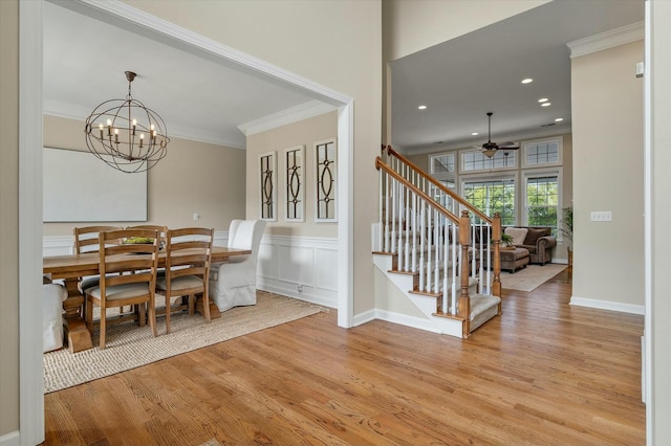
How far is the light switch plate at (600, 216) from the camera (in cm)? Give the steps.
Edges: (590, 216), (612, 216)
Actual span ≈ 25.0 cm
Span in the image = 612 − 590 = 22 px
Focal length ≈ 340 px
Distance from the camera = focal length × actual span ÷ span in the image = 340 × 25.0 ÷ 22 = 386.4 cm
